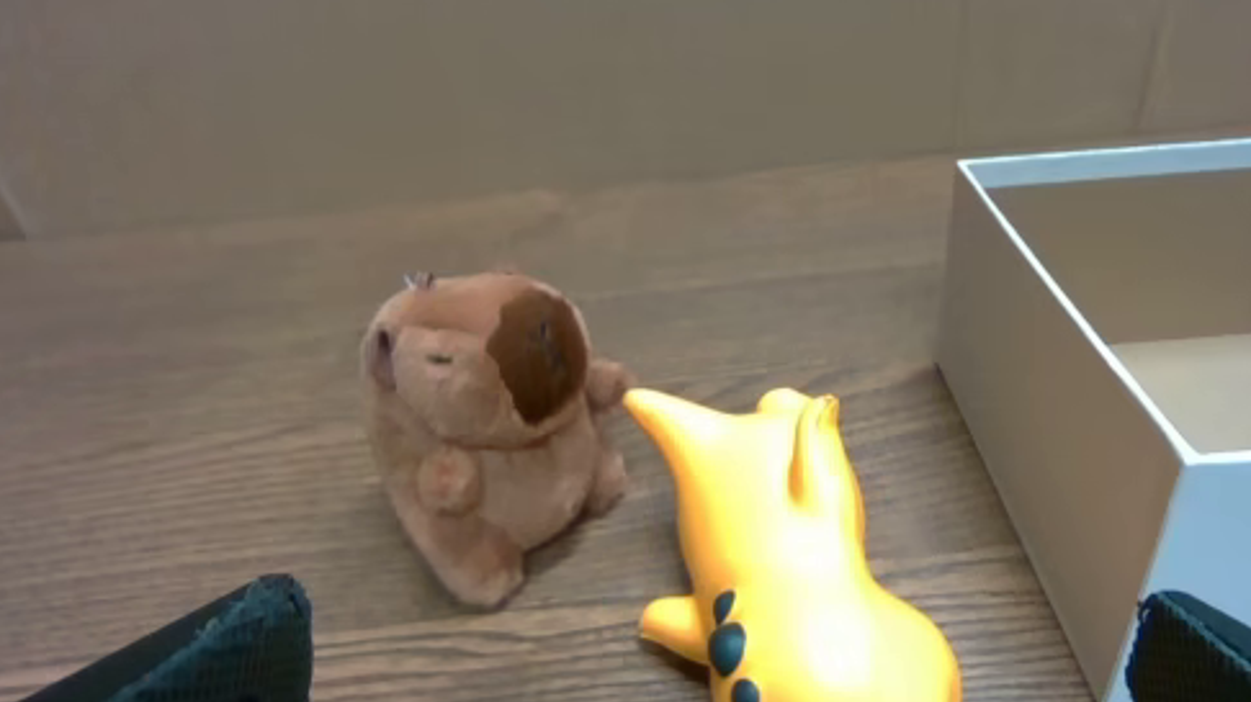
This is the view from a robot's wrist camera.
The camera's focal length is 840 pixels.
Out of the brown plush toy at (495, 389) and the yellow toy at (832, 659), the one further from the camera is the brown plush toy.
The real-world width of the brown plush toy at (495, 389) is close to 8.5 cm.
